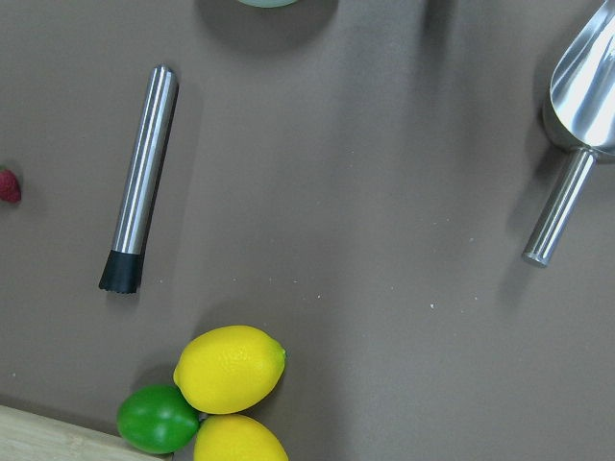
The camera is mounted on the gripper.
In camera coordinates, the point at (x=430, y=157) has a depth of 386 mm.
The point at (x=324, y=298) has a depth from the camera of 390 mm.
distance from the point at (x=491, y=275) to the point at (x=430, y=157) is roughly 113 mm
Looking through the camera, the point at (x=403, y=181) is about 388 mm away.
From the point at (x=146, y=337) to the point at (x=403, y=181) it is 271 mm.
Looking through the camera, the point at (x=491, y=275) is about 376 mm away.
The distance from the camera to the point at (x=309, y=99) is 401 mm.
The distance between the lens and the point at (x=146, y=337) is 406 mm.
